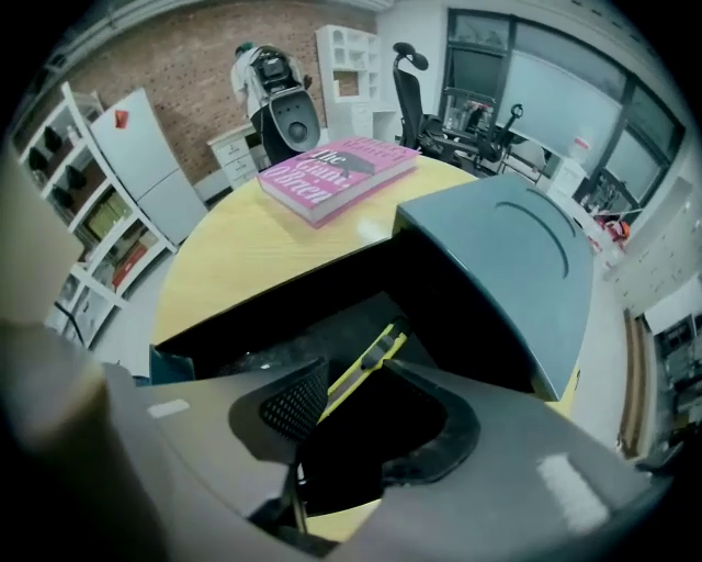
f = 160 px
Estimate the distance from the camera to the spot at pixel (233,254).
Roughly 17 cm

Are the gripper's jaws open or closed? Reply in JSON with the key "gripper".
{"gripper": "open"}

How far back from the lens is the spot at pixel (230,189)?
Roughly 177 cm

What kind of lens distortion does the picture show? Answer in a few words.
Strong fisheye curvature, with dark corners

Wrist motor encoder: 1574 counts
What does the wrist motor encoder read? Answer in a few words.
1574 counts

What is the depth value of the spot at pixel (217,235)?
Roughly 20 cm

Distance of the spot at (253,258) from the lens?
Roughly 17 cm

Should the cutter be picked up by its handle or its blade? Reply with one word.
Handle

